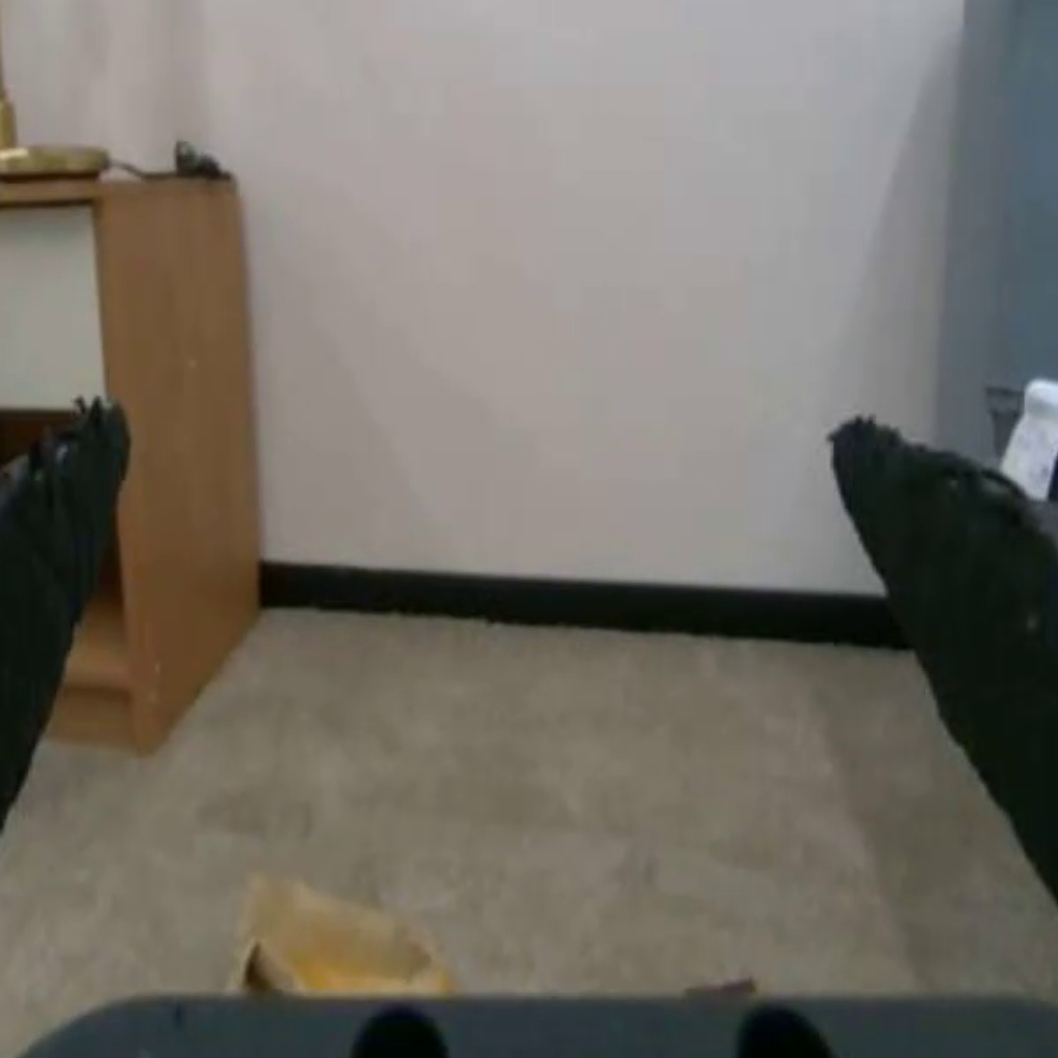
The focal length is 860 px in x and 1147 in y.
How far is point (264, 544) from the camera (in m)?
1.189
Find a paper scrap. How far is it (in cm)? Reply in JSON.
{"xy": [332, 942], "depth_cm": 60.6}
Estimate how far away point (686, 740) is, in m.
0.886
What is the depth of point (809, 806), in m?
0.787
